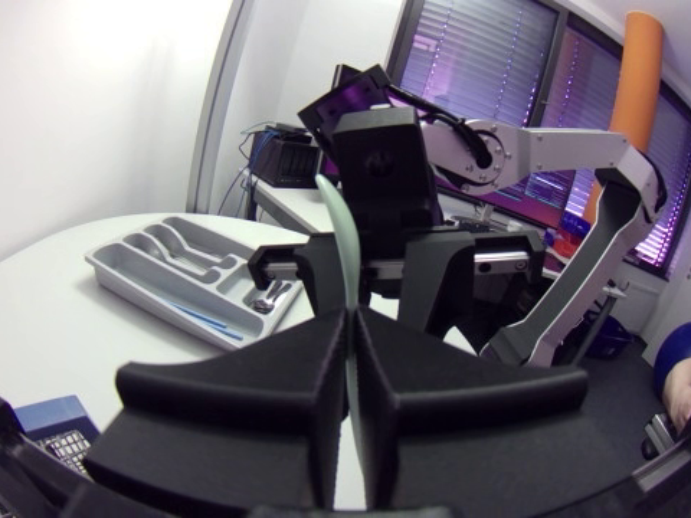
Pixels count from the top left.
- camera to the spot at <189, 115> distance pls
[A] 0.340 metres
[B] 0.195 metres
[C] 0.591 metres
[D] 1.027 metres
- [D] 1.027 metres
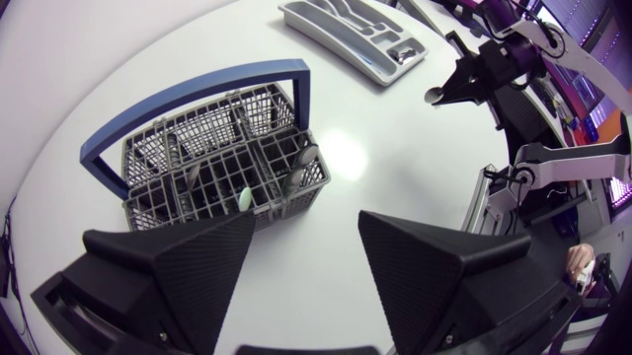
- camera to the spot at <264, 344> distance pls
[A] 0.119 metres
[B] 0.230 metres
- [B] 0.230 metres
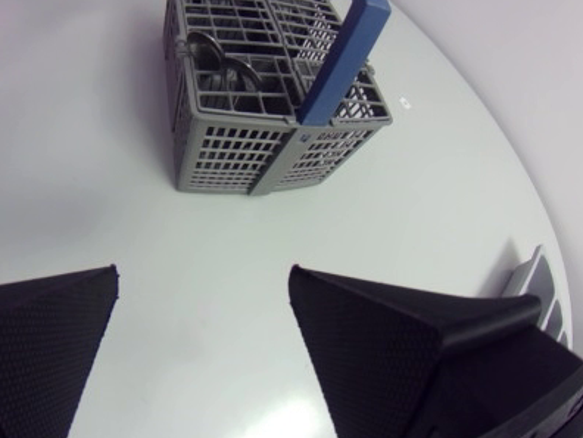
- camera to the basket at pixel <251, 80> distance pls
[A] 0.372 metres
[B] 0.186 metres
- [B] 0.186 metres
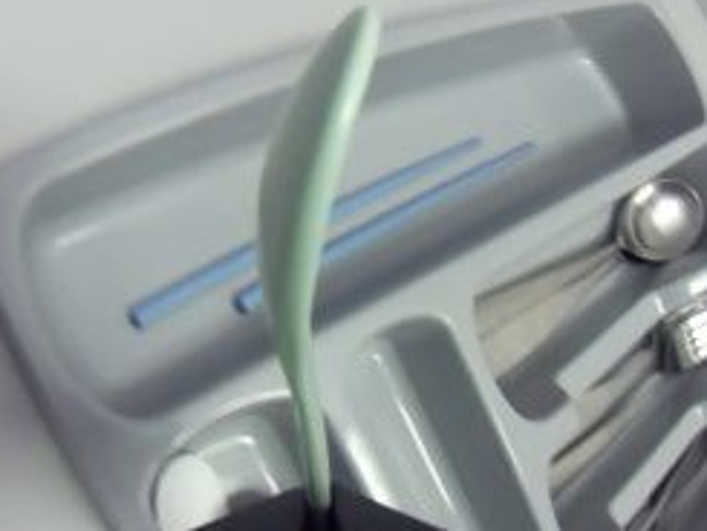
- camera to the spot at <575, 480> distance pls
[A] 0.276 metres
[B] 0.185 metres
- [A] 0.276 metres
